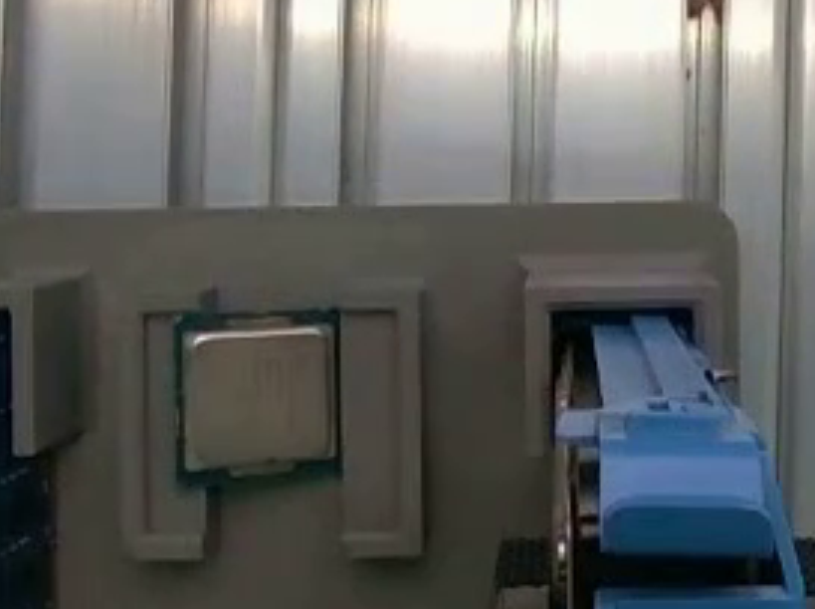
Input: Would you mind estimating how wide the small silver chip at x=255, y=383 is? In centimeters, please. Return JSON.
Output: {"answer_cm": 3.2}
